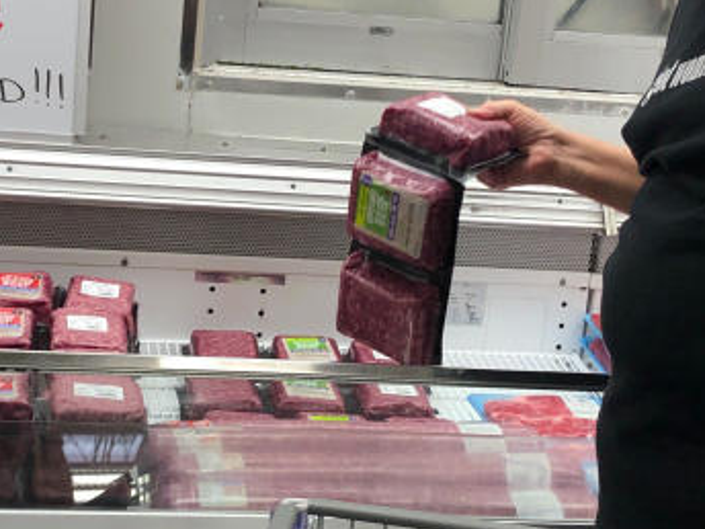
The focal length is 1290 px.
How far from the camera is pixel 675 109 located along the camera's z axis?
1348 mm

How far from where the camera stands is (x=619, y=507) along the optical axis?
56.1 inches

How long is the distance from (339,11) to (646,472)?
170 cm

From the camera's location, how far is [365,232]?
1772 mm

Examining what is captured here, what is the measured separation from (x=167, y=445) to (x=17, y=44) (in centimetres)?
91

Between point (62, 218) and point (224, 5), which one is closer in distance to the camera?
point (62, 218)

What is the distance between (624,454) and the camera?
1411 mm

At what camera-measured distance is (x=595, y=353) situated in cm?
238

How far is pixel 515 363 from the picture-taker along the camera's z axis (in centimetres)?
239

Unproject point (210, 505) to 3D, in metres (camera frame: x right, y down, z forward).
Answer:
(-0.19, 0.31, 1.68)

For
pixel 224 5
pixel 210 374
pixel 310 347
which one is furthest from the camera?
pixel 224 5

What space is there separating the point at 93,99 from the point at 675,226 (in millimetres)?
1643

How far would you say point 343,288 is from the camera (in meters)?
1.84

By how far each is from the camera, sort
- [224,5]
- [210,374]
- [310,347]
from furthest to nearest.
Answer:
[224,5], [310,347], [210,374]

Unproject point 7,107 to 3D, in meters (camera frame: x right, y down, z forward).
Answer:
(-0.62, -0.28, 2.27)

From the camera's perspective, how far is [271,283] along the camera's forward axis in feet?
7.85

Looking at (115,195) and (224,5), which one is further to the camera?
(224,5)

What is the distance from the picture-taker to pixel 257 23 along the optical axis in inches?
110

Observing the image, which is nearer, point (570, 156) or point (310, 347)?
point (570, 156)

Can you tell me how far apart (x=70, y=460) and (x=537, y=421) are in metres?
0.66

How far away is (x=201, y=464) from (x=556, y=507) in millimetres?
469

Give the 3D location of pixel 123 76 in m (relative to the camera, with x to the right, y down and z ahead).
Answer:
(-0.48, -0.40, 2.68)

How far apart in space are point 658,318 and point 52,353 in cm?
74
